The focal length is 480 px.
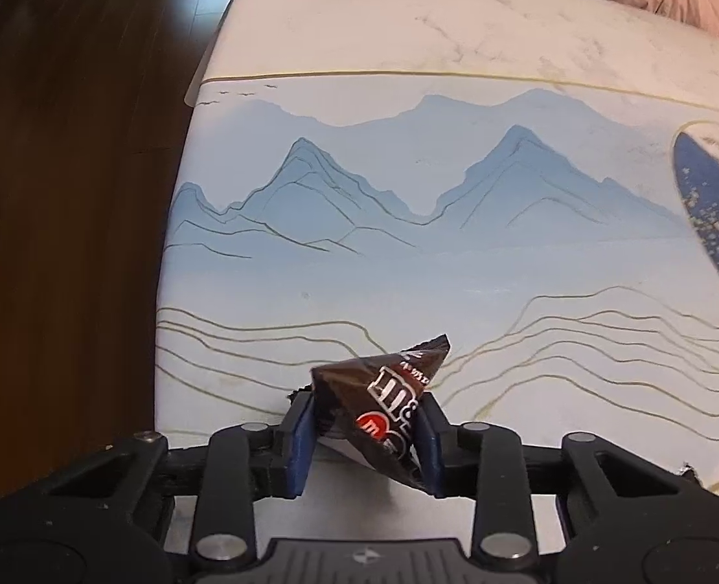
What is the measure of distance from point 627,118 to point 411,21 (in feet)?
0.60

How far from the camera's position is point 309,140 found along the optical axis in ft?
0.84

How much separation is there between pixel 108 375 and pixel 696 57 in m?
1.15

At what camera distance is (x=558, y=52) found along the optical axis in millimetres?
341

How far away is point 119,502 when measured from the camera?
67 millimetres

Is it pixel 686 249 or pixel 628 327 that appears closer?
pixel 628 327

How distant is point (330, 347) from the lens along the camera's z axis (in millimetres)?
199

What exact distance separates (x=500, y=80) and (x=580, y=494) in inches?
11.81

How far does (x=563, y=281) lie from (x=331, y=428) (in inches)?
5.71

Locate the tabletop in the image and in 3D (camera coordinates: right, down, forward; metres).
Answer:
(370,259), at (0.005, -0.015, 0.222)

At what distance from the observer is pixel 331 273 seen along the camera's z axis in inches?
8.51

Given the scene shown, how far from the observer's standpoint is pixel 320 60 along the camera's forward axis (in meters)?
0.30

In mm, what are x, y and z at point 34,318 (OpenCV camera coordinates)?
(-769, 63, 962)

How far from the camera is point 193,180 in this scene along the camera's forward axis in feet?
0.77

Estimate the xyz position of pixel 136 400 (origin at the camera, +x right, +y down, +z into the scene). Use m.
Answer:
(-0.461, 0.225, 0.915)

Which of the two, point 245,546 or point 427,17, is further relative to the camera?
point 427,17

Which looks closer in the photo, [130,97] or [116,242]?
[116,242]

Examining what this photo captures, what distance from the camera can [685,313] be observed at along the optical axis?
0.739 ft
